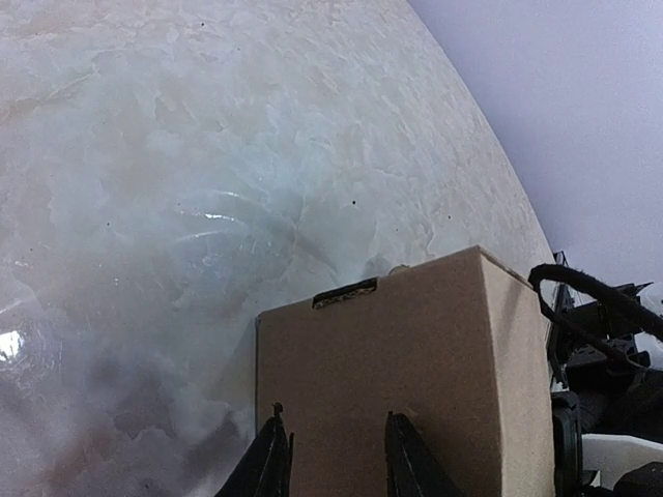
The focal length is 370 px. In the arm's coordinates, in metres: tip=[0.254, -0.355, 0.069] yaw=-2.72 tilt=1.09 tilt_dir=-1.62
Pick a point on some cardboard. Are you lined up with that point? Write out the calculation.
Cardboard: pixel (436, 342)
Going straight down, the gripper lands at: (237, 423)
Gap right in the picture ≈ 0.017 m
Gap up in the picture ≈ 0.023 m
Picture right, in the arm's axes = (cos(yaw), sin(yaw)) = (cos(-2.72), sin(-2.72)) = (-0.912, -0.409)
Picture up, in the arm's axes = (-sin(yaw), cos(yaw)) = (0.409, -0.912)
Move = gap right × picture right + gap up × picture up = 0.017 × (-0.912, -0.409) + 0.023 × (0.409, -0.912) = (-0.006, -0.028) m
Goal = tip + move = (0.254, -0.355) + (-0.006, -0.028) = (0.248, -0.383) m
Length of the move = √((-0.006)² + (-0.028)²) = 0.029 m
Lined up (within 0.02 m)? 0.029 ≥ 0.02, so no
